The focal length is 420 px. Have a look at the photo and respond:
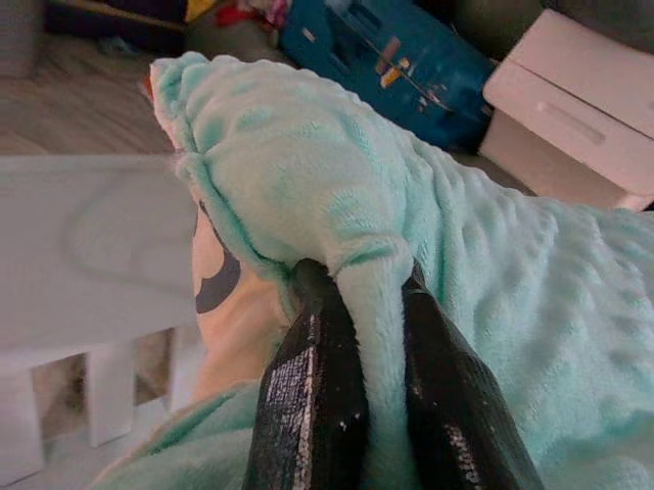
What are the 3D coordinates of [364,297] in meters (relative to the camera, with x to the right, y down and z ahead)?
(0.005, 0.009, 0.067)

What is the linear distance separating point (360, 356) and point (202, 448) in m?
0.042

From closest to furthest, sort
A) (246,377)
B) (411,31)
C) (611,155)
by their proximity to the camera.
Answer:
(246,377)
(611,155)
(411,31)

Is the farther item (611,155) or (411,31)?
(411,31)

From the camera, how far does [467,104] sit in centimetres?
84.5

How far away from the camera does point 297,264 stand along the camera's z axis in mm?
97

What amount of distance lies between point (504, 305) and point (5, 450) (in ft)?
1.645

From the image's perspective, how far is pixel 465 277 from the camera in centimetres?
11.6

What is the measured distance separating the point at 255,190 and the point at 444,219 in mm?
59

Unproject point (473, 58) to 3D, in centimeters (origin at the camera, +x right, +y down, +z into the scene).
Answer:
(29.4, -38.4, 85.5)

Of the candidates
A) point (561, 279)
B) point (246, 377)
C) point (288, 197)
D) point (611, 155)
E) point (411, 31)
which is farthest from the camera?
point (411, 31)

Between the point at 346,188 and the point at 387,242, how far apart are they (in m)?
0.019

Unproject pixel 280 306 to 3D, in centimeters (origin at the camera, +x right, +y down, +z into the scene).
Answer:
(-1.3, 1.6, 10.6)

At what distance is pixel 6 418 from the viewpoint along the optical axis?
14.85 inches

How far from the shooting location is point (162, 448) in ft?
0.282

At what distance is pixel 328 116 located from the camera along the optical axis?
116 mm

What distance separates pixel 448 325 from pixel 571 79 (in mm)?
859

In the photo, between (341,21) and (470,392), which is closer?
(470,392)

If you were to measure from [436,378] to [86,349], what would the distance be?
40.3 cm

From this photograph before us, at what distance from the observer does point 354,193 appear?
86mm

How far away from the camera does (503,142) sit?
887 mm

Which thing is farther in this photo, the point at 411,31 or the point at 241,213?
the point at 411,31

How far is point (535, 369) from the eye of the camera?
0.342ft
